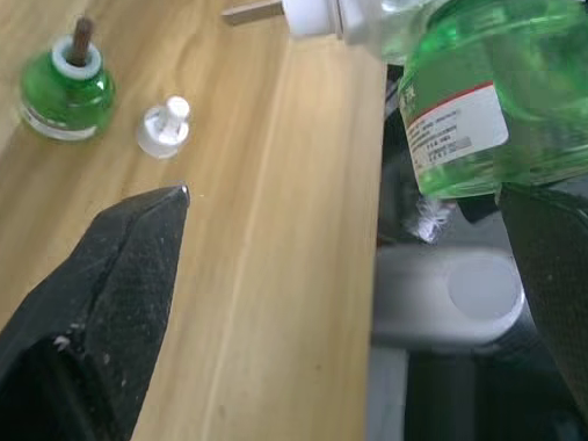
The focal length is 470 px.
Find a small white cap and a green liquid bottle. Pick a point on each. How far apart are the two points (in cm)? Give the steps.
Small white cap: pixel (165, 127), depth ≈ 26.5 cm
Green liquid bottle: pixel (516, 93), depth ≈ 8.9 cm
Difference in the image plane ≈ 12.0 cm
Depth difference = 26.5 - 8.9 = 17.6 cm
Distance = √(difference in the image plane² + depth difference²) = √(12.0² + 17.6²) = 21.3 cm
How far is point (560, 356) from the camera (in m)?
0.08
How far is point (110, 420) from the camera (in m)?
0.06
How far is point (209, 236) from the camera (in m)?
0.27
